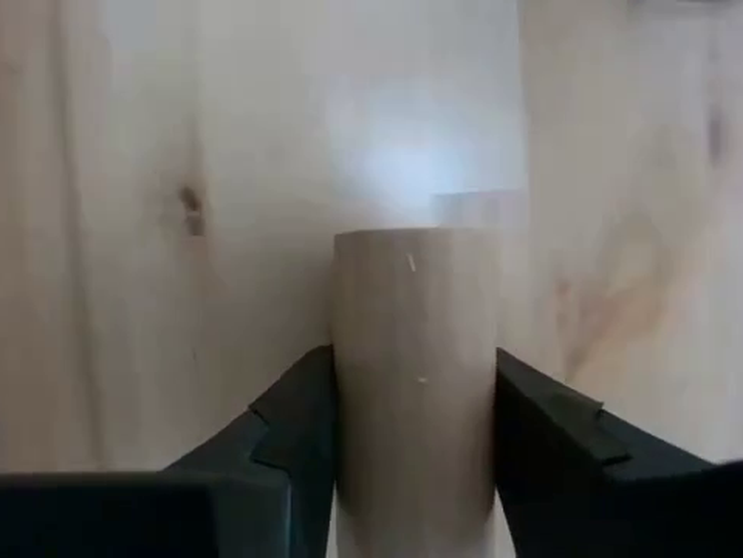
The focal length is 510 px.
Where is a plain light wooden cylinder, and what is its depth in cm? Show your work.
Location: (414, 273)
Edges: (341, 392), (493, 392)
Apparent size = 493 - 341 = 152 px
Physical size ≈ 2.6 cm
Depth = focal length × physical size / apparent size = 510 × 2.6 / 152 = 8.7 cm
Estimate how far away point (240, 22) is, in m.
0.108
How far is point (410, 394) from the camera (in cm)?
8.3
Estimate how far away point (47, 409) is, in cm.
10.8
